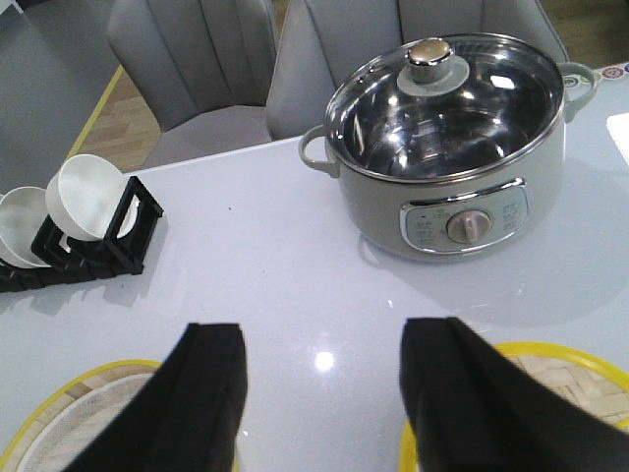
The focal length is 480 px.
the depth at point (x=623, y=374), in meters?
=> 0.40 meters.
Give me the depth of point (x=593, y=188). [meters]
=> 0.55 meters.
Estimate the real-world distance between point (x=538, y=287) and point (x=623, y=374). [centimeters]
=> 11 centimeters.
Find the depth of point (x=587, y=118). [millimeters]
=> 627 millimeters.
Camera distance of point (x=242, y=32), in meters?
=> 1.28 meters.
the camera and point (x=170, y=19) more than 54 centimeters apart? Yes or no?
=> Yes.
